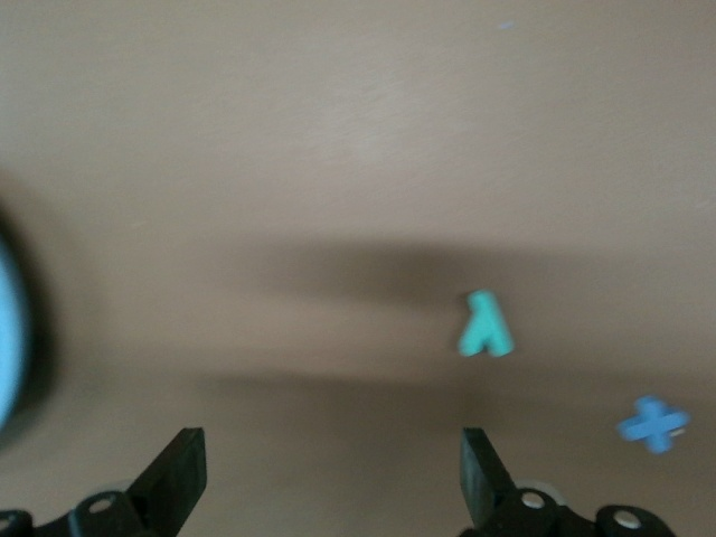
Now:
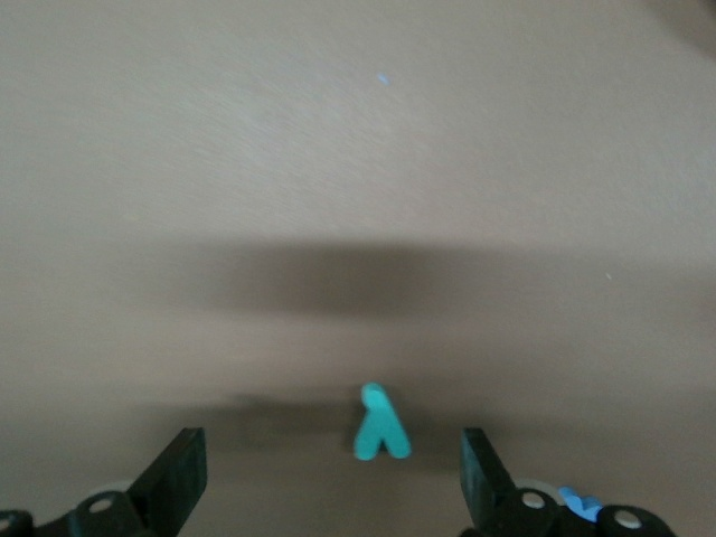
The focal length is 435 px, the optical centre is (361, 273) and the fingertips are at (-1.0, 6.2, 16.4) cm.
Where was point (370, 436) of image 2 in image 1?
[474, 337]
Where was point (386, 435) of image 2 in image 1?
[489, 337]
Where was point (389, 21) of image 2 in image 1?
out of view
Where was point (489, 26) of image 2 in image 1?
out of view
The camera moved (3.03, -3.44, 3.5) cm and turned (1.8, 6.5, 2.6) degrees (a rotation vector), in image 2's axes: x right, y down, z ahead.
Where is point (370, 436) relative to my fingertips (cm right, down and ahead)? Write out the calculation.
Match in image 1: (474, 337)
Lens distortion: small
Corrected for the turn = (474, 337) rotated by (-1.8, -6.5, -2.6) degrees = (426, 345)
Parallax in y = 345 − 436 = -91 px
Pixels from centre = 345 − 273 = 72 px
Depth = (focal length × move down − pixels from centre × move ahead) / parallax = (435 × (-3.44) − 72 × 3.5) / (-91) = (-1496.4 − 252) / (-91) = -1748.4 / (-91) = 19.2 cm
Right of the camera = (x − centre x) × depth / focal length = (370 − 361) × 19.2 / 435 = 0.4 cm
Down from the camera = (y − centre y) × depth / focal length = (436 − 273) × 19.2 / 435 = 7.2 cm
Offset = (right, down, depth) − fingertips = (0.4, 7.2, 19.2) − (-1.0, 6.2, 16.4) = (1.4, 1.0, 2.8) cm
Between the fingers? no
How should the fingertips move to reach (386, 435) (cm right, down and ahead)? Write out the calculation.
Match in image 1: (489, 337)
Lens distortion: small
Corrected for the turn = (489, 337) rotated by (-1.8, -6.5, -2.6) degrees = (440, 344)
Parallax in y = 344 − 435 = -91 px
Pixels from centre = 344 − 273 = 71 px
Depth = (focal length × move down − pixels from centre × move ahead) / parallax = (435 × (-3.44) − 71 × 3.5) / (-91) = (-1496.4 − 248.5) / (-91) = -1744.9 / (-91) = 19.2 cm
Right of the camera = (x − centre x) × depth / focal length = (386 − 361) × 19.2 / 435 = 1.1 cm
Down from the camera = (y − centre y) × depth / focal length = (435 − 273) × 19.2 / 435 = 7.2 cm
Offset = (right, down, depth) − fingertips = (1.1, 7.2, 19.2) − (-1.0, 6.2, 16.4) = (2.1, 1.0, 2.8) cm
Between the fingers? no
